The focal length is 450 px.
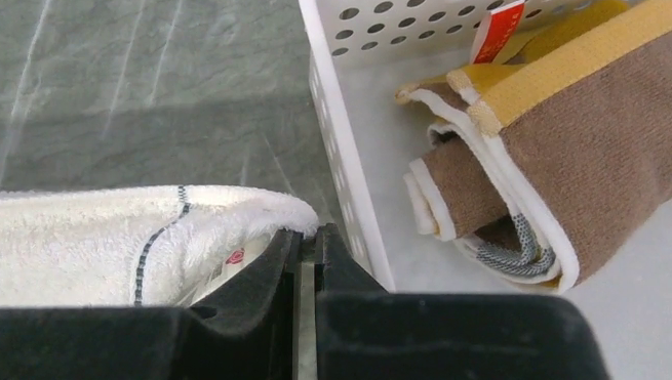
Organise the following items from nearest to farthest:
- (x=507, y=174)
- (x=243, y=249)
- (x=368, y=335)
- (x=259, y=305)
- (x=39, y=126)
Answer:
(x=368, y=335) < (x=259, y=305) < (x=243, y=249) < (x=507, y=174) < (x=39, y=126)

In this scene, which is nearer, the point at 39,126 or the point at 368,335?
the point at 368,335

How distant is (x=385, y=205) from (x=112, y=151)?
0.135 m

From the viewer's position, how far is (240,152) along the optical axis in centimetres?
21.8

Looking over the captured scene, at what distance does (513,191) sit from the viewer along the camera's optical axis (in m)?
0.170

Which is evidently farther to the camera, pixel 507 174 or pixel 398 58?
pixel 398 58

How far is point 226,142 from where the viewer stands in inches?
8.57

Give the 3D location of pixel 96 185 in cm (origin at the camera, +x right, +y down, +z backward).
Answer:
(-11.3, -0.2, -20.7)

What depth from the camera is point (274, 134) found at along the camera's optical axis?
8.71 inches

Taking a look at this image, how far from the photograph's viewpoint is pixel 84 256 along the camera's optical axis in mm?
150

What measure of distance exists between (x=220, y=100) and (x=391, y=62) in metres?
0.091

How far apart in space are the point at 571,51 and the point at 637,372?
169 millimetres

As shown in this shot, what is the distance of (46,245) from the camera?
15.0 centimetres

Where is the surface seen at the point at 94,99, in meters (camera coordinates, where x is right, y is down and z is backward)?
(-0.117, -0.044, -0.212)

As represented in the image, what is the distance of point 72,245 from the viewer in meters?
0.149

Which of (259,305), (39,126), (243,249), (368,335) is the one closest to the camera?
(368,335)

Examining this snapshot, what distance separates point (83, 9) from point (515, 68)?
207mm

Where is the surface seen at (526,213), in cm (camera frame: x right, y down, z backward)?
(7.2, 0.9, -16.9)

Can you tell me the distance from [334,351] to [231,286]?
0.200 feet

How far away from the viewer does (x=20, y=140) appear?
20.5 centimetres

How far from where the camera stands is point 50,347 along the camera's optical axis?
32mm

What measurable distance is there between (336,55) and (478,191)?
0.091m

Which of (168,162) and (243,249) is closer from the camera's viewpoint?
(243,249)
